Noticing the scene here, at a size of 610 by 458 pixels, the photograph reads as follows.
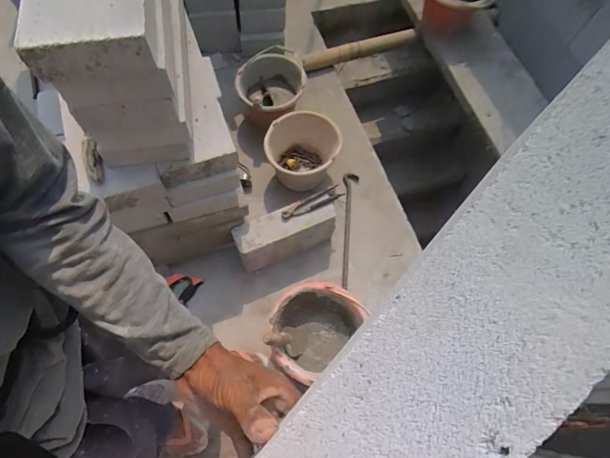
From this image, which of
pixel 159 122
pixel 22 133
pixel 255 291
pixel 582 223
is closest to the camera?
pixel 582 223

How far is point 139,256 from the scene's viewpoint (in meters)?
0.38

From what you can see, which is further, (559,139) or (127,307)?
(127,307)

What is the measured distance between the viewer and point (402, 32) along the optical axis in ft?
6.47

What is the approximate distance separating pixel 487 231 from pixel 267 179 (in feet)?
4.82

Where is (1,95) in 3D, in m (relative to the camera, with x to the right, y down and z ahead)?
(-0.224, -0.098, 0.274)

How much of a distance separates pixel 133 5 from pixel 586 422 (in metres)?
1.18

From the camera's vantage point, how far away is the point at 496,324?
0.505 ft

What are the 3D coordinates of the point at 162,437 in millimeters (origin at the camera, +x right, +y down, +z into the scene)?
(-358, 522, 947)

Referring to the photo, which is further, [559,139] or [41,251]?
[41,251]

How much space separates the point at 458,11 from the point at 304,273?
126.5cm

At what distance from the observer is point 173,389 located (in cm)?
116.3

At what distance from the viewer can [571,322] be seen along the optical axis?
14.7cm

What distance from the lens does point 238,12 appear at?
1.67 meters

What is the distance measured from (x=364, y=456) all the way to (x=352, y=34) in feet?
7.47

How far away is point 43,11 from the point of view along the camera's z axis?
2.048 feet

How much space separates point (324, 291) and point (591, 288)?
3.560ft

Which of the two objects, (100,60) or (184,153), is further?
(184,153)

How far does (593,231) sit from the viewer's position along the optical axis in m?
0.15

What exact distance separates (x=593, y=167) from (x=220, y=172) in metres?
0.97

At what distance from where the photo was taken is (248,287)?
4.463 ft

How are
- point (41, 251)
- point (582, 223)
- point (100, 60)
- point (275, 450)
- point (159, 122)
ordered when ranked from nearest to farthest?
point (582, 223) → point (275, 450) → point (41, 251) → point (100, 60) → point (159, 122)

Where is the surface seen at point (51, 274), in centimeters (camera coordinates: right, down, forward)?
(-23.2, 4.1, 34.1)
